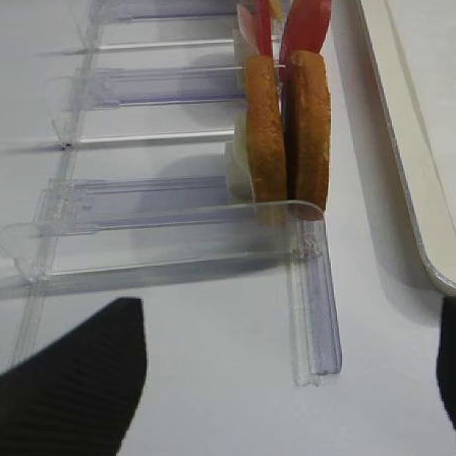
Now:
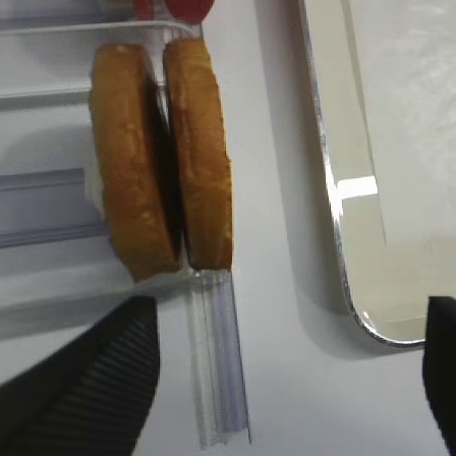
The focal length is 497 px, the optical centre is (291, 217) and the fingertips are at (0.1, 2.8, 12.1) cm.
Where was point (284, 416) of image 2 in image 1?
[372, 367]
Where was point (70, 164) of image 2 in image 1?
[211, 174]
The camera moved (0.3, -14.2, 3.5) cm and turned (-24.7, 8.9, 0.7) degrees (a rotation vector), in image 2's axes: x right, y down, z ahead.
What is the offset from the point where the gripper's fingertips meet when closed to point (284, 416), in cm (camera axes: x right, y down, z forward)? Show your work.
Match in image 1: (372, 367)
Lens distortion: small
Without the rotation = (372, 367) rotated by (24.7, -8.9, -0.7) degrees = (292, 147)
Parallax in y = 147 - 416 = -269 px
Pixels from centre = 147 - 217 = -70 px
Depth = (focal length * move down - pixels from centre * move ahead) / parallax = (497 * (-14.2) - (-70) * 3.5) / (-269) = (-7057.4 - (-245)) / (-269) = -6812.4 / (-269) = 25.3 cm
Right of the camera = (x - centre x) * depth / focal length = (284 - 291) * 25.3 / 497 = -0.4 cm
Down from the camera = (y - centre y) * depth / focal length = (416 - 217) * 25.3 / 497 = 10.1 cm
From the fingertips = (right, down, depth) - fingertips = (-0.4, 10.1, 25.3) - (0.1, 2.8, 12.1) = (-0.5, 7.3, 13.2) cm
Between the fingers? no
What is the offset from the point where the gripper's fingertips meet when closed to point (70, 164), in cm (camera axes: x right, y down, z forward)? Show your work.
Match in image 1: (211, 174)
Lens distortion: small
Without the rotation = (211, 174) rotated by (24.7, -8.9, -0.7) degrees = (107, -72)
Parallax in y = -72 - 164 = -236 px
Pixels from centre = -72 - 217 = -289 px
Depth = (focal length * move down - pixels from centre * move ahead) / parallax = (497 * (-14.2) - (-289) * 3.5) / (-236) = (-7057.4 - (-1011.5)) / (-236) = -6045.9 / (-236) = 25.6 cm
Right of the camera: about -11.2 cm
Down from the camera: about -2.7 cm
From the fingertips = (right, down, depth) - fingertips = (-11.2, -2.7, 25.6) - (0.1, 2.8, 12.1) = (-11.3, -5.5, 13.5) cm
Between the fingers? no
